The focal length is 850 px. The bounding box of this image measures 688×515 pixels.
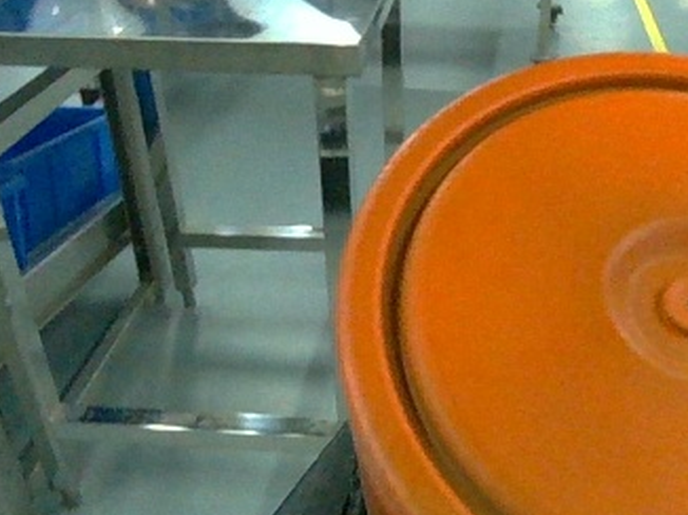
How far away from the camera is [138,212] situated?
177.8cm

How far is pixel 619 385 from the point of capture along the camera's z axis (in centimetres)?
6.1

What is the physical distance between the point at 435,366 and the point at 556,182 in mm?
17

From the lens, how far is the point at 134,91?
164.4cm

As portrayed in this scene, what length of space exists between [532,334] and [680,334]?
0.011 m

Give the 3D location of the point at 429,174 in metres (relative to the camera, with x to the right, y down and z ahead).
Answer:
(0.007, -0.006, 0.066)

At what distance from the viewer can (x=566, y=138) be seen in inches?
2.52

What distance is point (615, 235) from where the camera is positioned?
6.2 centimetres

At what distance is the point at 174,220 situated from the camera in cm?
179.1

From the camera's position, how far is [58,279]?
5.170 feet

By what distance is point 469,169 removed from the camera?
6.5 centimetres

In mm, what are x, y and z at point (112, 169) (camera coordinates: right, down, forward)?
(-479, -186, 1876)

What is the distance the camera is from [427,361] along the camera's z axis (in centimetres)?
6.3

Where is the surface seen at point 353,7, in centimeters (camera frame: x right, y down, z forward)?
(1.3, -31.5, 107.3)
